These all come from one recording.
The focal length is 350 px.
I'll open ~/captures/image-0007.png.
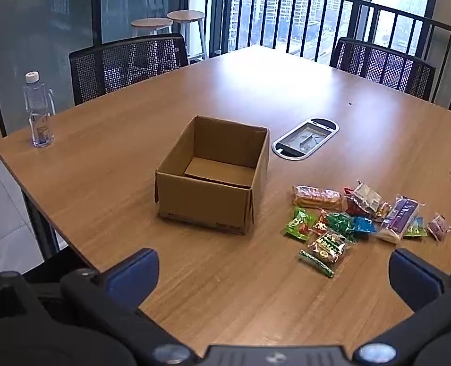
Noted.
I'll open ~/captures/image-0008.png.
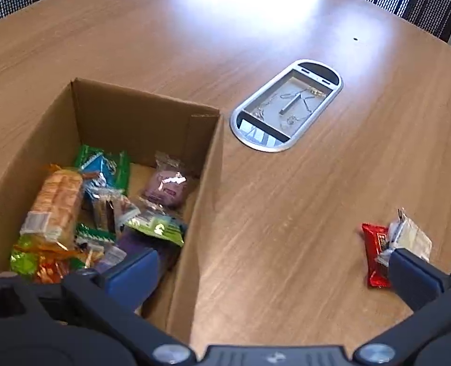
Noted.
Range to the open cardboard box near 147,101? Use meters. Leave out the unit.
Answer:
0.31
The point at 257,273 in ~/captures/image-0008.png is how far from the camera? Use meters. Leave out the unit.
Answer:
0.33
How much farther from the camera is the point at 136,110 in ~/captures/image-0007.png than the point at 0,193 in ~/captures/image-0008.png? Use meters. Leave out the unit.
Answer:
0.72
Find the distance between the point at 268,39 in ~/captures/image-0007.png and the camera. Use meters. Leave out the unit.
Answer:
2.40
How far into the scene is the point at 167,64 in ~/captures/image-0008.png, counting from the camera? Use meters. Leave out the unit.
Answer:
0.51
